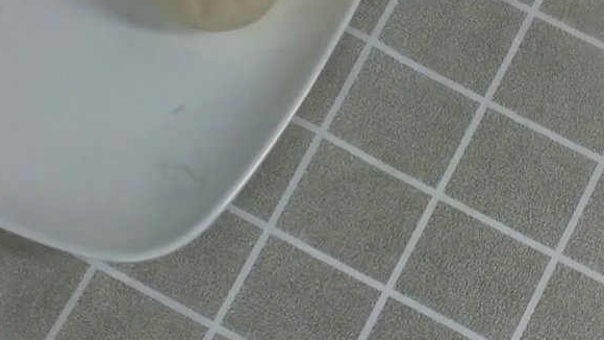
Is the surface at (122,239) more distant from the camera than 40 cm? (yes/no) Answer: no
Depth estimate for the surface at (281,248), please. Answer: about 33.4 cm
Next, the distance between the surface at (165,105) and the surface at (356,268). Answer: about 9.0 cm
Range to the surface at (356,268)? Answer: about 33.2 cm
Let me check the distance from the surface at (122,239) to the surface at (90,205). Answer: about 2.1 cm
